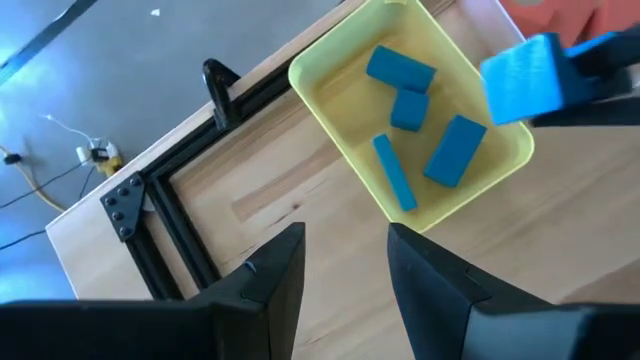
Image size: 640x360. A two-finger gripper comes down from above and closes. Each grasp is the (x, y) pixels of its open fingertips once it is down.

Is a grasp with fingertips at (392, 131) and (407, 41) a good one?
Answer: No

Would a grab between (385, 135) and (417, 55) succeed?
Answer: No

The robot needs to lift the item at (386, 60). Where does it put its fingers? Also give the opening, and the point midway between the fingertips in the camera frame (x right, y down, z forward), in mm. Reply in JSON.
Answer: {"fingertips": [[363, 61], [438, 112]], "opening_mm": 90, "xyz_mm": [76, -95, 317]}

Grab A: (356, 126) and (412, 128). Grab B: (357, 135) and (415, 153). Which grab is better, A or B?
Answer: B

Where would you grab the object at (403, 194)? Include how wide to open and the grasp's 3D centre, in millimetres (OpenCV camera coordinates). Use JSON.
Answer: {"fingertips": [[375, 133], [413, 214]], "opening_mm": 87, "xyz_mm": [70, -9, 315]}

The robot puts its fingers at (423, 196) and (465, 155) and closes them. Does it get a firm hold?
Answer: No

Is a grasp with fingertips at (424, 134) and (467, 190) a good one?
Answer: Yes

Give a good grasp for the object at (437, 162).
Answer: [[424, 142], [477, 167]]

